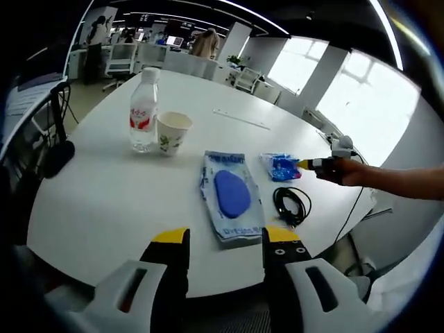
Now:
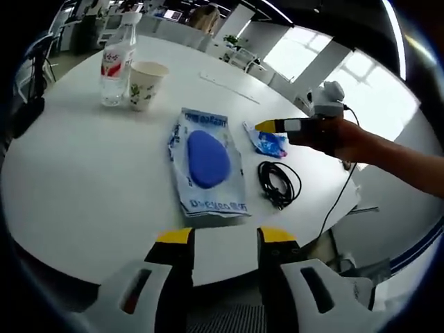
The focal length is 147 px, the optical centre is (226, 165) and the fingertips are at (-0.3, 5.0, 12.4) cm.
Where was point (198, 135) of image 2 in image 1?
[222, 174]
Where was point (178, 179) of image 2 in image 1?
[212, 214]
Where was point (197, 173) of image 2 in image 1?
[225, 207]
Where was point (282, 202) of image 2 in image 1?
[295, 222]
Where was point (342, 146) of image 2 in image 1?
[346, 176]
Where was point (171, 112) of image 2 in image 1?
[195, 154]
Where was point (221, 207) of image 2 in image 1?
[246, 231]
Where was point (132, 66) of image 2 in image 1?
[158, 118]
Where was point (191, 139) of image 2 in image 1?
[217, 178]
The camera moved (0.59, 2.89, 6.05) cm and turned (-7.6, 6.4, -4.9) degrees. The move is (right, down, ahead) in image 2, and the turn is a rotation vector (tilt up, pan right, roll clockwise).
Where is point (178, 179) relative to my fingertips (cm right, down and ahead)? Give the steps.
Same point in image 1: (212, 214)
Lens distortion: small
With the camera's turn undone = (212, 214) rotated by (7.6, -6.4, 4.9) degrees = (193, 192)
Parallax in x = 193 - 178 = 15 px
Pixels from centre = 193 - 226 = -33 px
Depth = (focal length * move right - pixels from centre * move ahead) / parallax = (147 * 0.59 - (-33) * 6.05) / 15 = (86.73 - (-199.65)) / 15 = 286.38 / 15 = 19.1 cm
Right of the camera ~ -6.5 cm
Down from the camera ~ 1.9 cm
Offset = (right, down, depth) - fingertips = (-6.5, 1.9, 19.1) - (-0.3, 5.0, 12.4) = (-6.2, -3.1, 6.7) cm
Between the fingers? no
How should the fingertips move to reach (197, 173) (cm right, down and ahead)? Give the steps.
Same point in image 1: (225, 207)
Lens distortion: too large to triangulate
Depth ~ 20.6 cm
Right of the camera ~ -4.2 cm
Down from the camera ~ 1.2 cm
Offset = (right, down, depth) - fingertips = (-4.2, 1.2, 20.6) - (-0.3, 5.0, 12.4) = (-3.9, -3.8, 8.2) cm
Between the fingers? no
